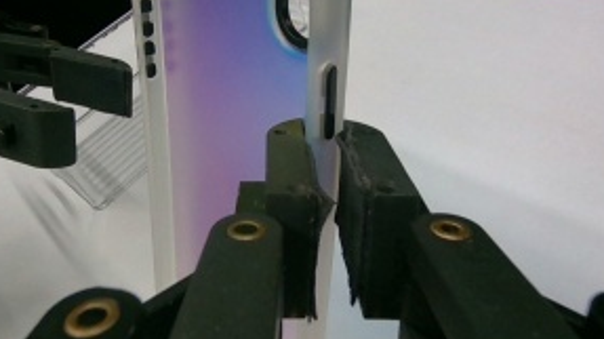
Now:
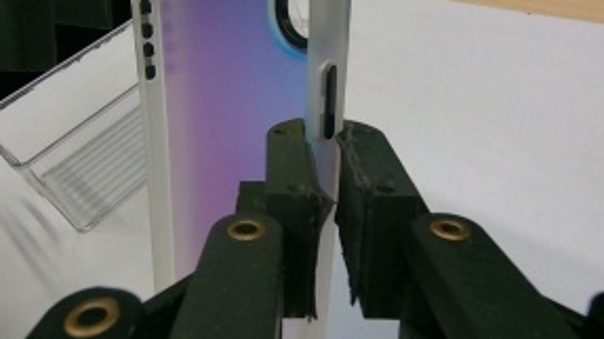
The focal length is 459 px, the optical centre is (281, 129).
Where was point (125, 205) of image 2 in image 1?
[136, 184]
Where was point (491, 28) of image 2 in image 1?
[488, 0]
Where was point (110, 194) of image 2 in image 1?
[122, 174]
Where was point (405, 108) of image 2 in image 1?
[397, 85]
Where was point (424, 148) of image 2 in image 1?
[413, 125]
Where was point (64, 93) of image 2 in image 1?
hidden
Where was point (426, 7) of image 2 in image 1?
out of view
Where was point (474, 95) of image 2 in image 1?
[465, 71]
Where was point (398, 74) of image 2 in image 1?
[393, 51]
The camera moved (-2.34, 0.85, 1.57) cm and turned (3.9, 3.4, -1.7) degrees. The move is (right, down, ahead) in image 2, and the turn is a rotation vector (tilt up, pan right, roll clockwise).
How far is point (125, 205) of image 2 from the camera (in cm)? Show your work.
In image 1: (136, 184)
Lens distortion: small
Corrected for the turn = (136, 184) rotated by (-3.9, -3.4, 1.7) degrees = (102, 213)
Parallax in x = 102 − 125 = -23 px
Pixels from centre = 102 − 281 = -179 px
Depth = (focal length × move right − pixels from centre × move ahead) / parallax = (459 × (-2.34) − (-179) × 1.57) / (-23) = (-1074.06 − (-281.03)) / (-23) = -793.03 / (-23) = 34.5 cm
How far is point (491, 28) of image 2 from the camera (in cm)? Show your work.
In image 1: (488, 0)
Lens distortion: small
Corrected for the turn = (488, 0) rotated by (-3.9, -3.4, 1.7) degrees = (456, 41)
Parallax in x = 456 − 491 = -35 px
Pixels from centre = 456 − 281 = 175 px
Depth = (focal length × move right − pixels from centre × move ahead) / parallax = (459 × (-2.34) − 175 × 1.57) / (-35) = (-1074.06 − 274.75) / (-35) = -1348.81 / (-35) = 38.5 cm
